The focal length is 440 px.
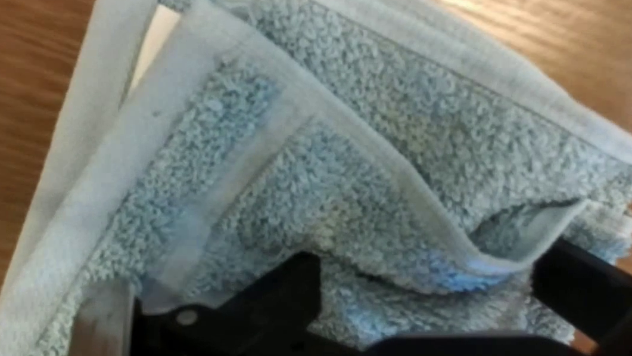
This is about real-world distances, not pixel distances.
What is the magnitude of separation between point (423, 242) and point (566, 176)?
47 mm

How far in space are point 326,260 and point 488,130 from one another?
2.41 inches

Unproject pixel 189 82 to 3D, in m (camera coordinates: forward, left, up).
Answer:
(0.118, 0.033, 0.025)

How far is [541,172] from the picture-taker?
0.414ft

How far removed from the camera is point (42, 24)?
0.389 feet

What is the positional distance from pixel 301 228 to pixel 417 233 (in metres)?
0.035

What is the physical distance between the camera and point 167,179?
12.3cm

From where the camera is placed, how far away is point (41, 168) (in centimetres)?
12.9

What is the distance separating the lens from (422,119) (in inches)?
4.89

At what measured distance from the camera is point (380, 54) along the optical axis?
120 millimetres

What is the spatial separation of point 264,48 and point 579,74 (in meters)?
0.097

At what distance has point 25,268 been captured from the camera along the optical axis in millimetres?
127

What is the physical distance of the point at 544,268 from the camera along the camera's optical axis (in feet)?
0.431

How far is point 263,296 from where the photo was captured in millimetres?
110

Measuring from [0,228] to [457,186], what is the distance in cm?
13.3

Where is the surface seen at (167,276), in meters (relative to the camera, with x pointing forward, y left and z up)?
(0.132, 0.044, -0.029)

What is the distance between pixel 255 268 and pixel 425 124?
0.067 metres

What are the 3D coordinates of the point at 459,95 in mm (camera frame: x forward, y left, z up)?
(122, -40, 23)
